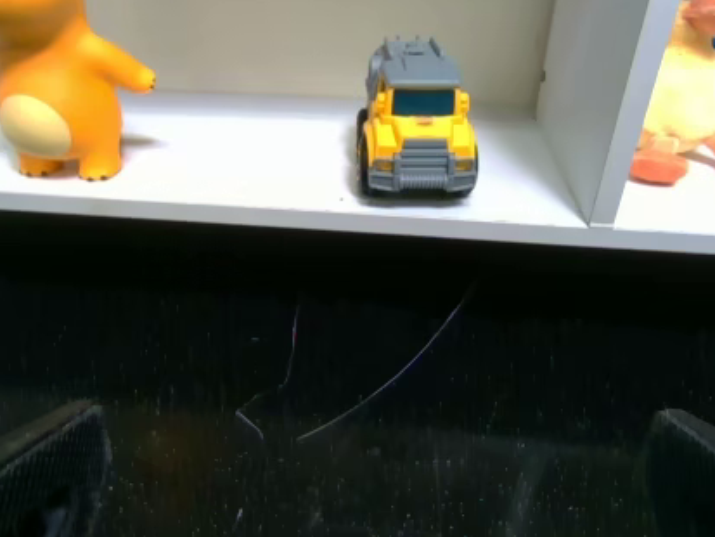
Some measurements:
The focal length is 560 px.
Which one is farther, camera-wise: the white shelf located at x=232, y=193 or pixel x=490, y=258?
pixel x=490, y=258
Which one is farther, camera-wise: pixel x=636, y=376 or pixel x=527, y=87?
pixel x=527, y=87
Which one is farther, camera-wise: pixel x=38, y=264 or pixel x=57, y=347?
pixel x=38, y=264
Which one is farther, camera-wise: pixel x=11, y=213 or pixel x=161, y=388?
pixel x=11, y=213
